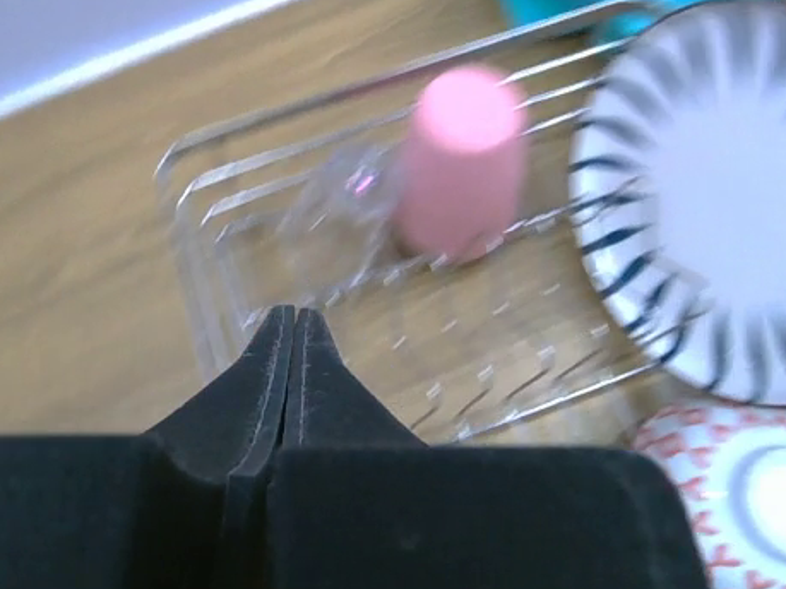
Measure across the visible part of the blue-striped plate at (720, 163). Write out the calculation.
Real size: about 21.1 cm
Edges: (720, 0), (720, 394)
Size in pixels = 394 - 0 = 394 px
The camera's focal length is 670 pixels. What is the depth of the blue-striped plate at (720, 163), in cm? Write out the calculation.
Depth = focal length * real size / size in pixels = 670 * 21.1 / 394 = 35.9 cm
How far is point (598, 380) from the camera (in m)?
0.413
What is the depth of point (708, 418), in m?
0.343
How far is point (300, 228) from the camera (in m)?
0.467
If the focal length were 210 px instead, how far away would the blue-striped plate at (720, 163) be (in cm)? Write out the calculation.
Depth = focal length * real size / size in pixels = 210 * 21.1 / 394 = 11.2 cm
